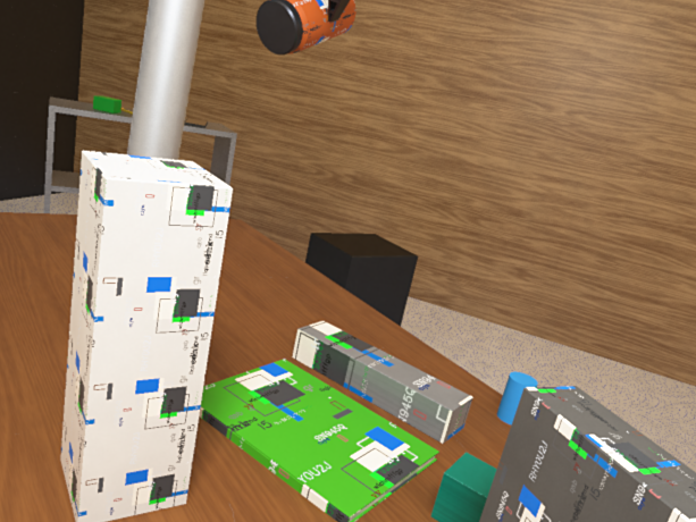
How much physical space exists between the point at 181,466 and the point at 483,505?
0.214 metres

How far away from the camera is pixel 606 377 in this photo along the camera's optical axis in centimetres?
264.4

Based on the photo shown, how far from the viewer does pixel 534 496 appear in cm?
28.5

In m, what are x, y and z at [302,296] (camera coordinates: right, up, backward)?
(-0.065, -0.051, -0.837)

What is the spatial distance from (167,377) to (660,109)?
108.05 inches

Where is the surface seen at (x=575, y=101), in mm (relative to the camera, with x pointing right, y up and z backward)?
(1015, 712, -2682)

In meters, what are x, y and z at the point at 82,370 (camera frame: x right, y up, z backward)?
(-0.162, -0.067, -0.356)

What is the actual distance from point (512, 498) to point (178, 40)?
0.452m

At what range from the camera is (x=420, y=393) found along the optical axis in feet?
1.834

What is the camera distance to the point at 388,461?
491mm

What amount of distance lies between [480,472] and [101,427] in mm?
274

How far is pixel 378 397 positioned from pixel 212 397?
16.4 centimetres

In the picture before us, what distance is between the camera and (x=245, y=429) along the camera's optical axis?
19.34 inches

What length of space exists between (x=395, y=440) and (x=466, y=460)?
7.9 centimetres

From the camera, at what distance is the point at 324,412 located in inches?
21.34

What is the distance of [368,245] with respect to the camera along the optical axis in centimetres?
230.4

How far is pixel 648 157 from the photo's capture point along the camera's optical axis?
8.633ft

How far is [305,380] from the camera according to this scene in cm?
59.1
